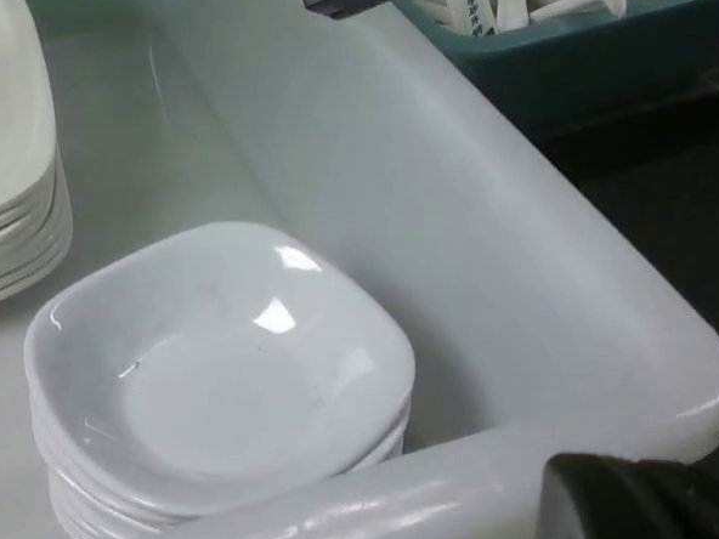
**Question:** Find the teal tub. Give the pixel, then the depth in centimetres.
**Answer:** column 599, row 41, 56.7 cm

